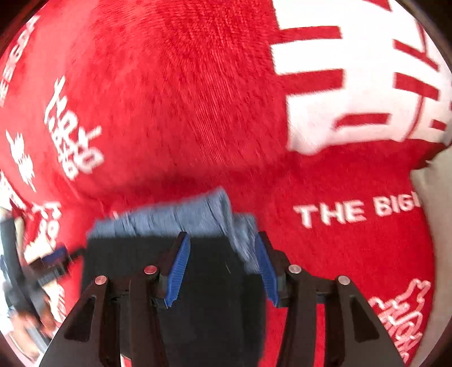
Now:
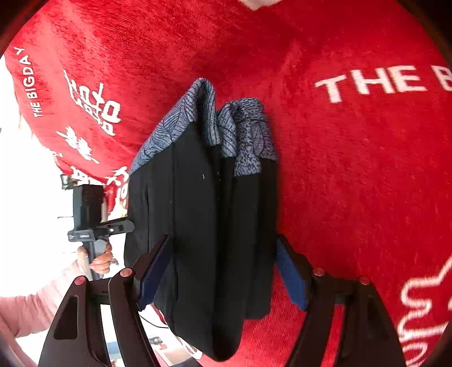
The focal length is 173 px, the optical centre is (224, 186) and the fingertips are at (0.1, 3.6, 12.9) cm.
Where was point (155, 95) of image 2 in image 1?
[151, 171]
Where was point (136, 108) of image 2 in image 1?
[120, 172]
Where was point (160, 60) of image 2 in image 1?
[184, 148]
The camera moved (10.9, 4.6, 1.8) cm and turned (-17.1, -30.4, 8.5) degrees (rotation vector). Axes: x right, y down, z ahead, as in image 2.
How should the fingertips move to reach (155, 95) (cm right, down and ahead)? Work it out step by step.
Same point in image 1: (151, 171)
Lens distortion: too large to triangulate
Estimated depth ≈ 20.0 cm
Right of the camera ≈ -9.5 cm
Down from the camera ≈ -12.5 cm
From the fingertips = (right, down, depth) - fingertips = (-9.5, -12.5, 20.0) - (0.1, 3.6, 12.9) = (-9.6, -16.1, 7.1) cm
Between the fingers? no
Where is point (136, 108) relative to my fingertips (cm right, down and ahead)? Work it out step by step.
Same point in image 1: (120, 172)
Lens distortion: too large to triangulate
Estimated depth ≈ 22.7 cm
Right of the camera ≈ -14.0 cm
Down from the camera ≈ -12.4 cm
From the fingertips = (right, down, depth) - fingertips = (-14.0, -12.4, 22.7) - (0.1, 3.6, 12.9) = (-14.1, -16.0, 9.8) cm
Between the fingers? no
